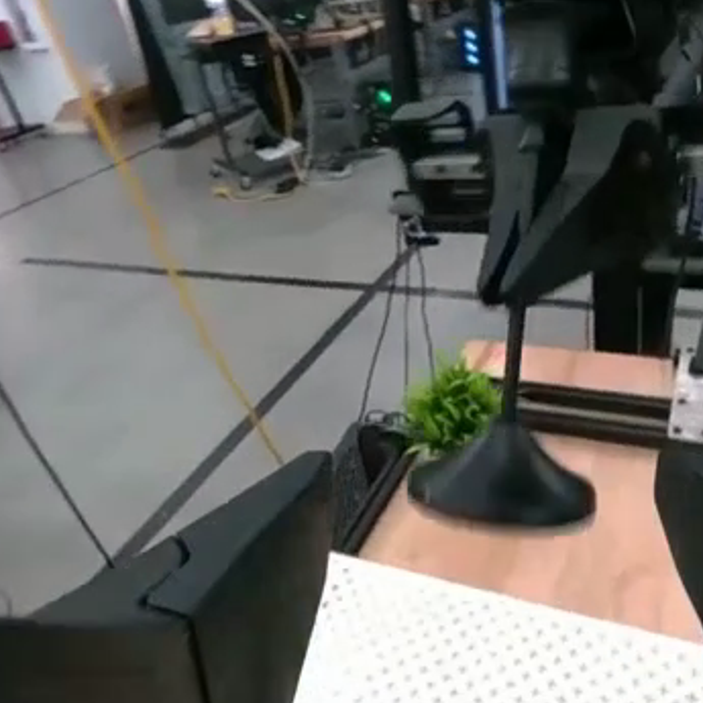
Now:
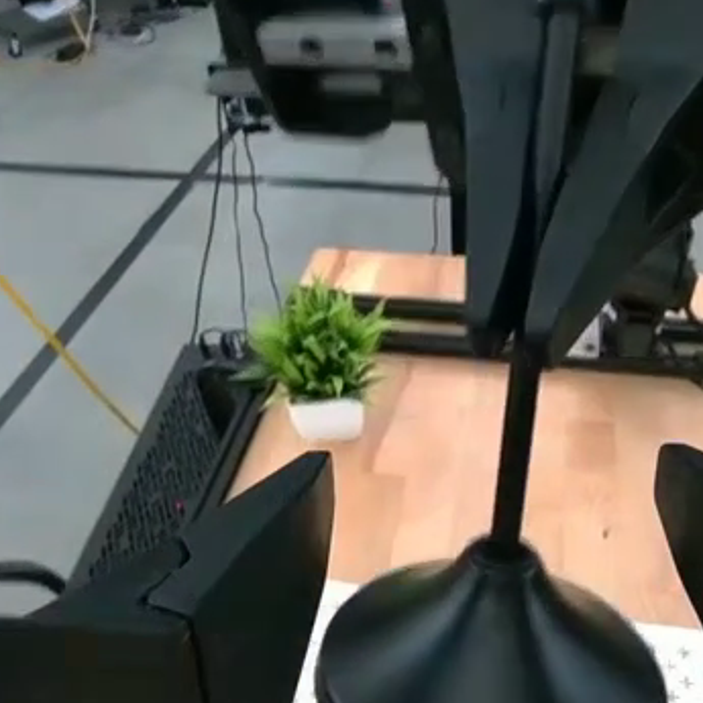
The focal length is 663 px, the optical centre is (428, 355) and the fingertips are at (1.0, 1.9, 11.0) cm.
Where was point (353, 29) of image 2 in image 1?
[464, 160]
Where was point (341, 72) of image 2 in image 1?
[459, 183]
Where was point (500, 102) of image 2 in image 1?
[507, 199]
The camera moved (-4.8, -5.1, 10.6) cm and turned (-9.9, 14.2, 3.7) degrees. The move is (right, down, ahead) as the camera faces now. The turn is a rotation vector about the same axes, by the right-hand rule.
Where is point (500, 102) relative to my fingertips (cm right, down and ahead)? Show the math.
Match in image 1: (507, 199)
Lens distortion: small
Corrected for the turn = (507, 199) rotated by (9.9, -14.2, -3.7) degrees = (326, 71)
Parallax in x = 326 - 500 = -174 px
Pixels from centre = 326 - 428 = -102 px
Depth = (focal length * move right - pixels from centre * move ahead) / parallax = (663 * (-4.8) - (-102) * 10.6) / (-174) = (-3182.4 - (-1081.2)) / (-174) = -2101.2 / (-174) = 12.1 cm
Right of the camera = (x - centre x) * depth / focal length = (500 - 428) * 12.1 / 663 = 1.3 cm
Down from the camera = (y - centre y) * depth / focal length = (102 - 355) * 12.1 / 663 = -4.6 cm
Offset = (right, down, depth) - fingertips = (1.3, -4.6, 12.1) - (1.0, 1.9, 11.0) = (0.3, -6.5, 1.1) cm
If I closed now, would that point be between the fingertips? no
